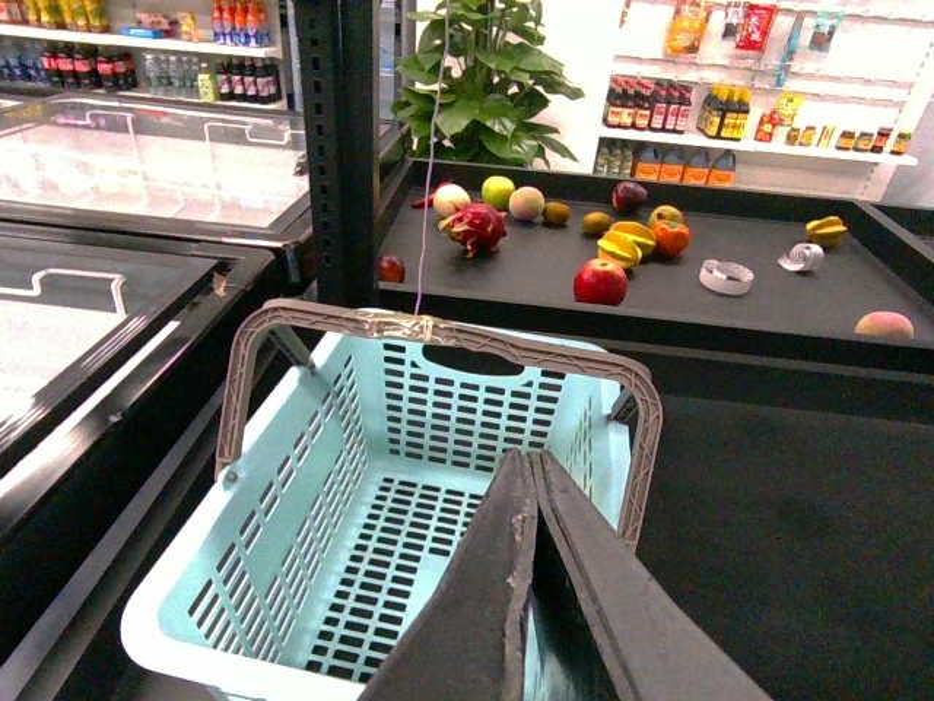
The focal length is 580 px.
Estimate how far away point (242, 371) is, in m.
0.399
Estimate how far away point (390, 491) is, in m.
0.665
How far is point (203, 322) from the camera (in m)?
0.663
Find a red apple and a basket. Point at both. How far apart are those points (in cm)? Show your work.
Red apple: pixel (601, 284), depth: about 105.4 cm
Basket: pixel (318, 544), depth: about 55.9 cm
Offset in the image plane: about 49.8 cm
Depth offset = 105.4 - 55.9 = 49.5 cm
Straight-line distance = sqrt(offset in the image plane^2 + depth offset^2) = sqrt(49.8^2 + 49.5^2) = 70.2 cm
